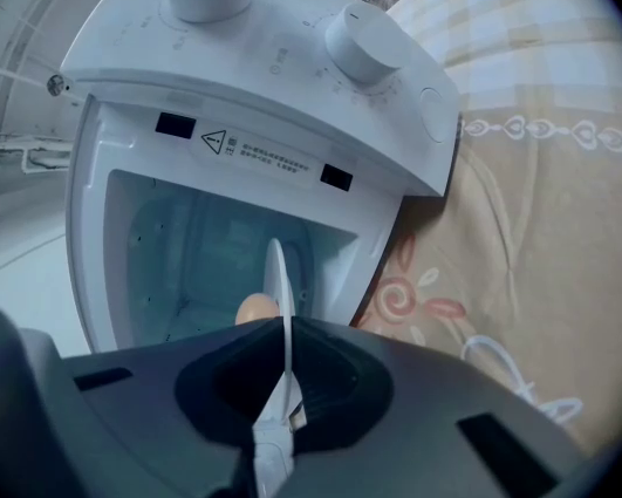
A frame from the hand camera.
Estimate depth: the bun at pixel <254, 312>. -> 13.7 cm
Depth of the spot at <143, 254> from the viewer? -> 16.6 cm
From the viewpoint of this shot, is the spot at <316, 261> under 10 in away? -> Yes
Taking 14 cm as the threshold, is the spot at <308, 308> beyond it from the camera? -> Yes
